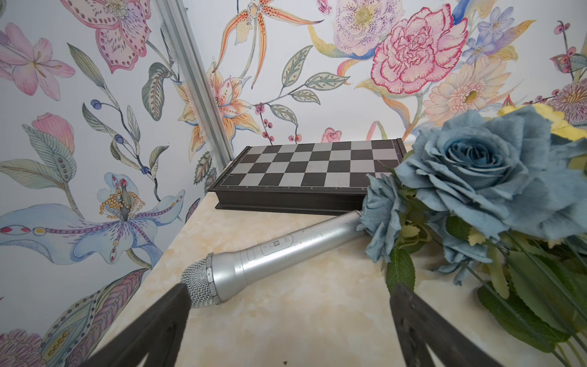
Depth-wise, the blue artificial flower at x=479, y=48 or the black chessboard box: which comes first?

The black chessboard box.

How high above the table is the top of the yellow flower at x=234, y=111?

About 0.168 m.

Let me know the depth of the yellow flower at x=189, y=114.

About 0.454 m.

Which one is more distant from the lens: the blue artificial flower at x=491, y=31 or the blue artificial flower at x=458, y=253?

The blue artificial flower at x=491, y=31.

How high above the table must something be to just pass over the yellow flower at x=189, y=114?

About 0.170 m.

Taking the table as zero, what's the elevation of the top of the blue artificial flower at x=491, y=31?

About 0.183 m.

